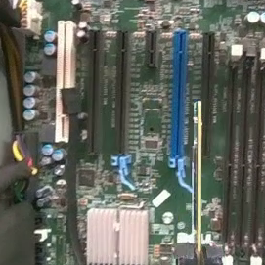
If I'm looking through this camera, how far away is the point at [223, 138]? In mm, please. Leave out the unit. 276
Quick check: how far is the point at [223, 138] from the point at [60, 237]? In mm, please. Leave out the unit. 144
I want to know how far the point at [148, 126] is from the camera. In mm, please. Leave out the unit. 285
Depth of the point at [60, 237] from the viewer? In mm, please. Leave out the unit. 299
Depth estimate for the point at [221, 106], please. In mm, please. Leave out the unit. 275
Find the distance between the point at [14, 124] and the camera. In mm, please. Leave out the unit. 295
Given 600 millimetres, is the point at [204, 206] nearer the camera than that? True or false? true
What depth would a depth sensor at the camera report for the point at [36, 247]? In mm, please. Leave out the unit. 295
